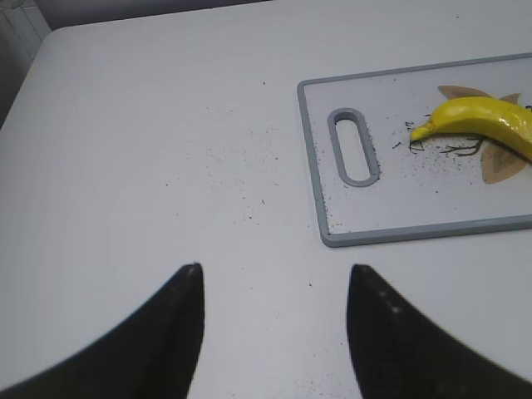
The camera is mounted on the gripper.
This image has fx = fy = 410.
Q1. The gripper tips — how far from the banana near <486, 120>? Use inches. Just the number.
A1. 14.2

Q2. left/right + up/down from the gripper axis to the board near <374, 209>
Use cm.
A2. right by 9.5 and down by 8.0

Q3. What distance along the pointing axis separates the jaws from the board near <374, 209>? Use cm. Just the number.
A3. 24.9

